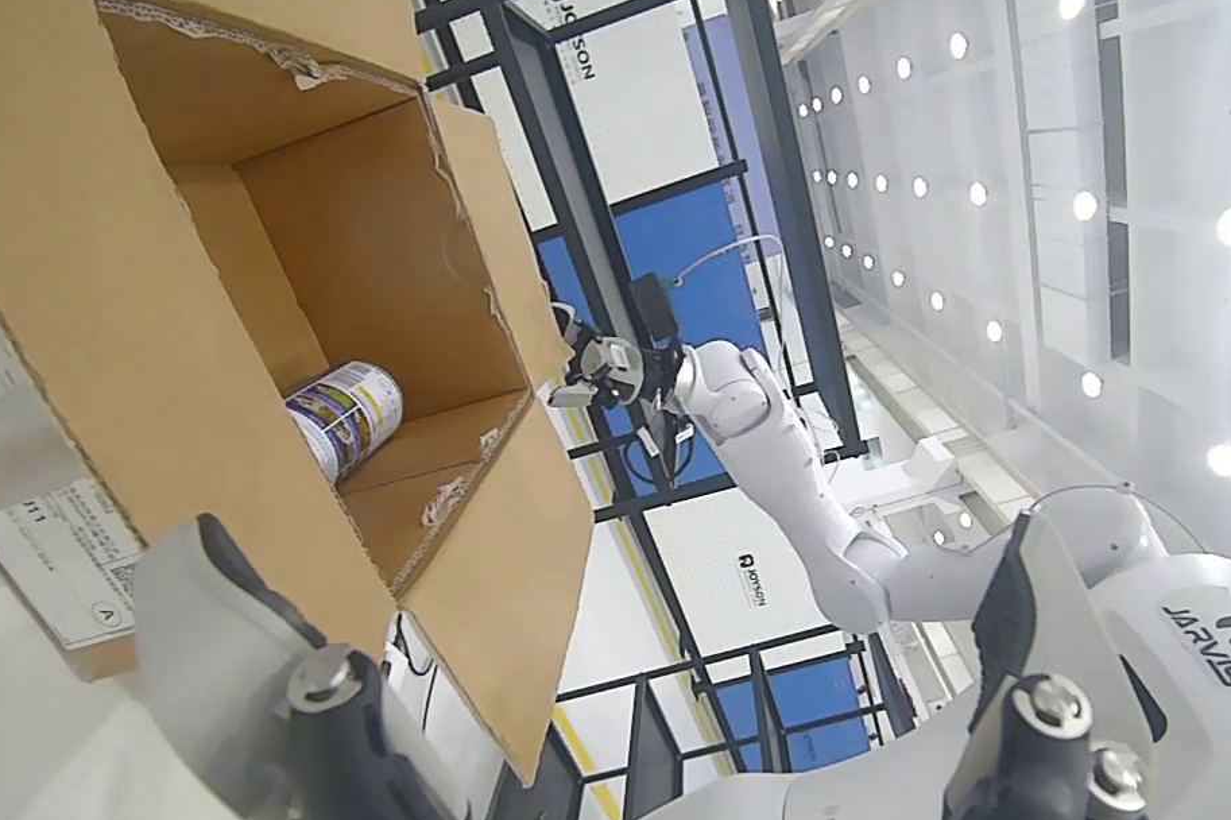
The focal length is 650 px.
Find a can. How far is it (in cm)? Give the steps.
Pixel: (345, 420)
Endpoints: (327, 373), (375, 452)
Size in pixels = √((375 - 327)² + (452 - 373)²) = 92 px
Actual size ≈ 6.0 cm
Depth = focal length × actual size / size in pixels = 650 × 6.0 / 92 = 42.4 cm
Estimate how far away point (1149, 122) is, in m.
4.08
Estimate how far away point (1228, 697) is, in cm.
34.3
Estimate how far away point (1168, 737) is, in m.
0.35
